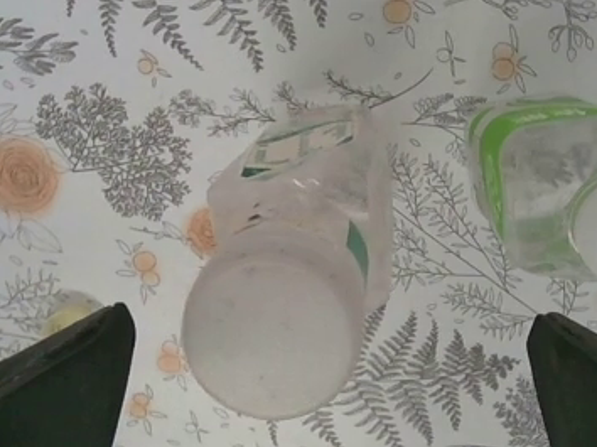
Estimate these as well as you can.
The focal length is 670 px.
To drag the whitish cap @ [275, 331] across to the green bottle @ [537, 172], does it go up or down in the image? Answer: Up
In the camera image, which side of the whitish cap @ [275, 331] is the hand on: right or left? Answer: Right
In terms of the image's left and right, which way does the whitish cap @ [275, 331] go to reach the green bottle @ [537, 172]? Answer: Right
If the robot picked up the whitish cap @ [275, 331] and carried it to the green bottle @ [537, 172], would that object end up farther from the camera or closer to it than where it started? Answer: Farther
